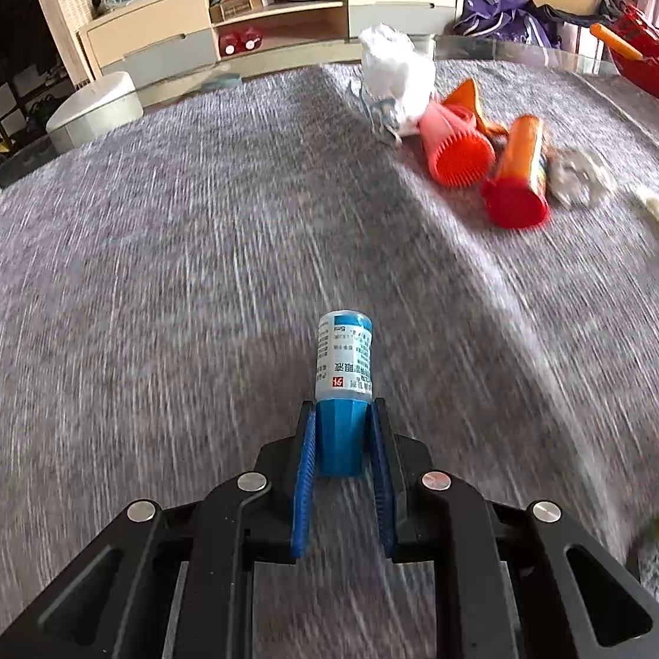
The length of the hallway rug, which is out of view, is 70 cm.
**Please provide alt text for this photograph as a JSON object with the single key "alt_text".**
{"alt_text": "A black gripper over a table covered in grey fabric, with several colourful items near the far side."}

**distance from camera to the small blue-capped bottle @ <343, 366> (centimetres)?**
11.7

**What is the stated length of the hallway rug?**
70 cm

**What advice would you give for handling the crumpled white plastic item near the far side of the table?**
Grasp it gently, as it may deform.

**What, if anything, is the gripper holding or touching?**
The gripper is holding a small bottle by its blue cap.

